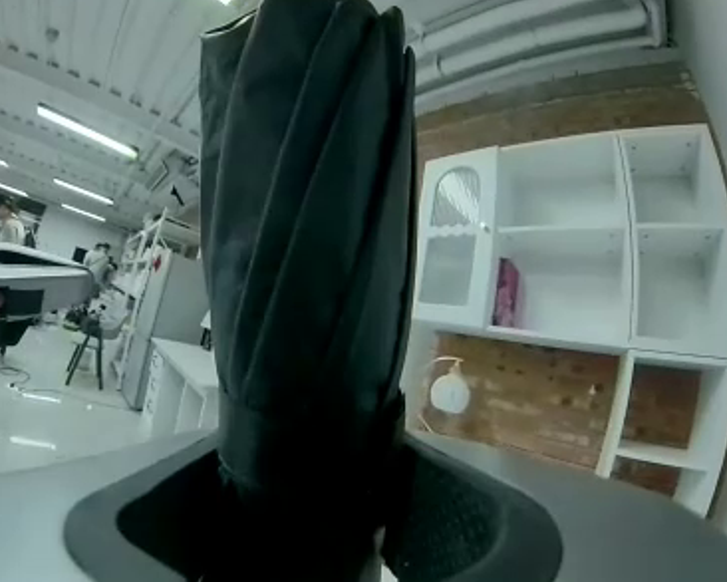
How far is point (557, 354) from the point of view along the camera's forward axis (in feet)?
3.230

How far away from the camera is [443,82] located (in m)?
1.354

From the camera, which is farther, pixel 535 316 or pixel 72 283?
pixel 535 316

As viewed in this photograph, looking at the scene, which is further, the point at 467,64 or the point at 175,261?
the point at 175,261

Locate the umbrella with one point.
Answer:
[300, 358]

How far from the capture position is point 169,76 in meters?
1.781

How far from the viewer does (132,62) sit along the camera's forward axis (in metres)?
1.584

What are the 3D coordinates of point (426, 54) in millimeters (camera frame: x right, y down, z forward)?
(330, -1106, 1209)

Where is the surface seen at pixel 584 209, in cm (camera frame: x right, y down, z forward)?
(79.3, -28.1, 95.4)

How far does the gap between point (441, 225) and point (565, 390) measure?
712 millimetres

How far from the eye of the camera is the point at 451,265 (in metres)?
0.997

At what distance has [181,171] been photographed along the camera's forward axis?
2.892 metres

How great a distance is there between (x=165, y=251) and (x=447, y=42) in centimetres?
251.2

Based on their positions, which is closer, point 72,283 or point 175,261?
point 72,283

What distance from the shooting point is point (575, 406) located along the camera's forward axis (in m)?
0.902

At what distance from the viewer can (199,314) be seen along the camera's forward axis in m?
2.404

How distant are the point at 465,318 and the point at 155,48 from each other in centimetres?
263.2

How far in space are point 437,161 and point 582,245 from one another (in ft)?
1.937
